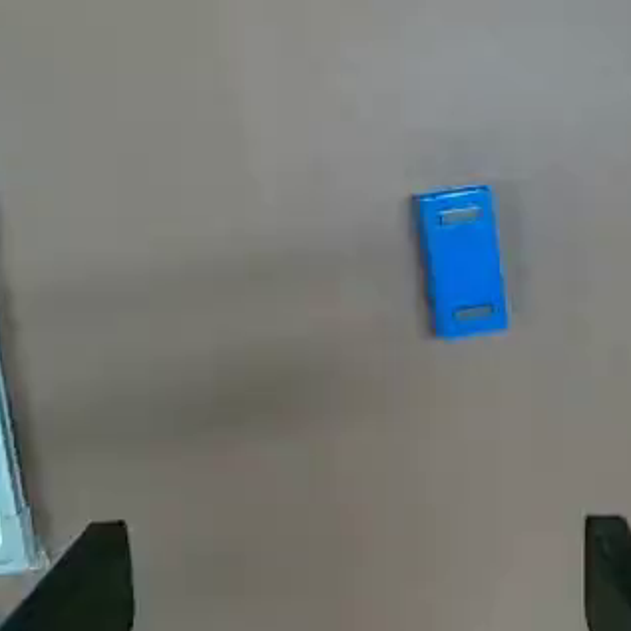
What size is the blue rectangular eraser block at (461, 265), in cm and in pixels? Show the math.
Actual span ≈ 10.8 cm
Endpoints: (452, 189), (470, 333)
Span in pixels = √((470 − 452)² + (333 − 189)²) = 145 px
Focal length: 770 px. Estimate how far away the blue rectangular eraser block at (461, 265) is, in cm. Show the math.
Distance = focal length × actual span / span in pixels = 770 × 10.8 / 145 = 57.4 cm
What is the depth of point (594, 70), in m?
0.581
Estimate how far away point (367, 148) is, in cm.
57.9
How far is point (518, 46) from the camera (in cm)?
57.6
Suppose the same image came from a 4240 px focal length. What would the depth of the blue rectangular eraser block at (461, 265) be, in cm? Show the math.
Distance = focal length × actual span / span in pixels = 4240 × 10.8 / 145 = 315.8 cm
